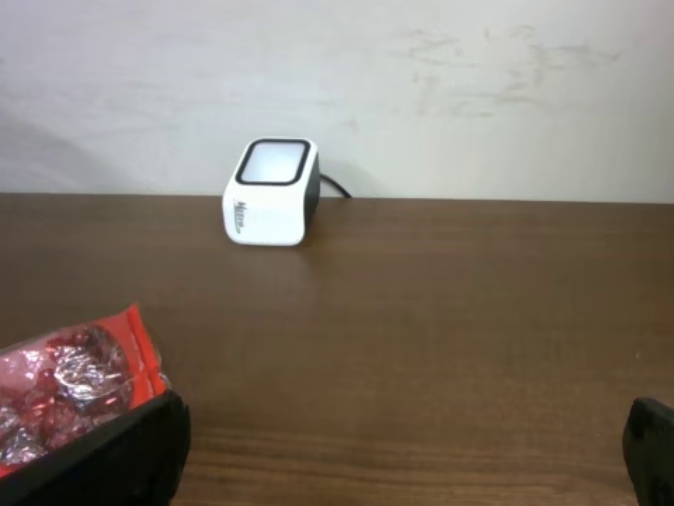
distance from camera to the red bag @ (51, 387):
264 mm.
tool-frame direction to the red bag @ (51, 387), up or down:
Down.
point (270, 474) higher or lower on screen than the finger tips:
Lower.
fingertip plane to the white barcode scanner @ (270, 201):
391 mm.
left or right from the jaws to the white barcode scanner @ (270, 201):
Left.
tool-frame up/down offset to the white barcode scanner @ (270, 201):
Down by 82 mm.
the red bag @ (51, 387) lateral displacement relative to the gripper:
Left by 208 mm.
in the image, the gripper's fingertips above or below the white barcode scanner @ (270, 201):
Below.
